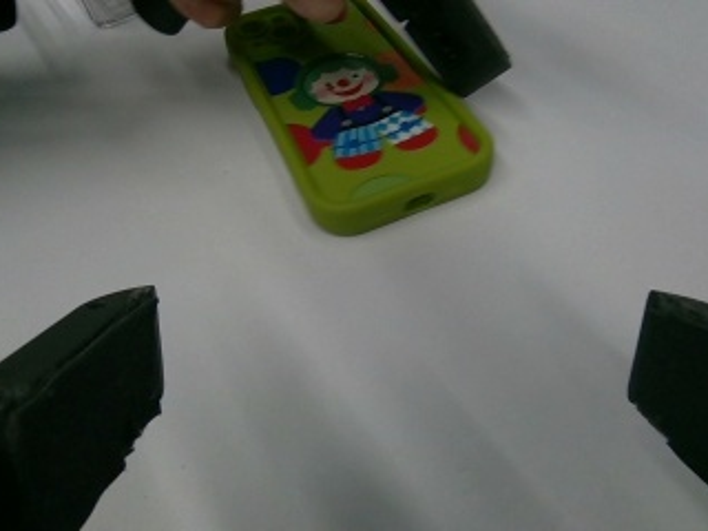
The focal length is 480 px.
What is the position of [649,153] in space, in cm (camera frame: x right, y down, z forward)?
(11.4, -4.3, 18.6)

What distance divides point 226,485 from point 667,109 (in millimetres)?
218

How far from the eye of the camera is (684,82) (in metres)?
0.209

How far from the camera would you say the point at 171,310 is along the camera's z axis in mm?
163

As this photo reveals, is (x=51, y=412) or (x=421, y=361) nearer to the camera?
(x=51, y=412)

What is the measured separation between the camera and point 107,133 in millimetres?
221

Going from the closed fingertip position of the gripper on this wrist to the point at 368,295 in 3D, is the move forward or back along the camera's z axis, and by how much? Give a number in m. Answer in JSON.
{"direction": "forward", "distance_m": 0.047}

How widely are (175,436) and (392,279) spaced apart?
0.270ft

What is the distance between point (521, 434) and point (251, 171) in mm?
140

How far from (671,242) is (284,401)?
0.137 m

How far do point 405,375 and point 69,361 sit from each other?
0.098 m

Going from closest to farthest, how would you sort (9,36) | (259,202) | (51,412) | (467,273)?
(51,412) → (467,273) → (259,202) → (9,36)

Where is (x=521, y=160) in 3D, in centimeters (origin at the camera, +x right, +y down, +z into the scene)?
(6.5, -4.1, 18.9)

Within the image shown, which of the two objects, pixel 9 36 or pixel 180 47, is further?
pixel 9 36

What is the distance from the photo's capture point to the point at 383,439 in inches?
5.22

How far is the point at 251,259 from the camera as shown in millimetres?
172

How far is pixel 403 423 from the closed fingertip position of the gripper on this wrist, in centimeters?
4.4

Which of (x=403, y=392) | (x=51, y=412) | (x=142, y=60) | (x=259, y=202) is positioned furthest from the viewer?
(x=142, y=60)

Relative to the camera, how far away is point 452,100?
0.195 meters

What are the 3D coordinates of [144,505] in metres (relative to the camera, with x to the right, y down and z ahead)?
(-0.056, 0.065, 0.128)

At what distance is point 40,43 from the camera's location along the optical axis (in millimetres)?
275

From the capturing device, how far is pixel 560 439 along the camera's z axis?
0.129m

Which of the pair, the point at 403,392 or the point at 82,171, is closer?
the point at 403,392

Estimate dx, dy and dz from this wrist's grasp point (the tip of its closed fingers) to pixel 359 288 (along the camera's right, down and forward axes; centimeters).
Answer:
(-0.5, 0.1, 4.9)

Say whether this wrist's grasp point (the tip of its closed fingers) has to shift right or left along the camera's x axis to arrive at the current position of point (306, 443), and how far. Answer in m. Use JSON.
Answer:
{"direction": "left", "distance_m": 0.020}

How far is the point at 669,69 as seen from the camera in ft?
0.705

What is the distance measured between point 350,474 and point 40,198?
0.566 ft
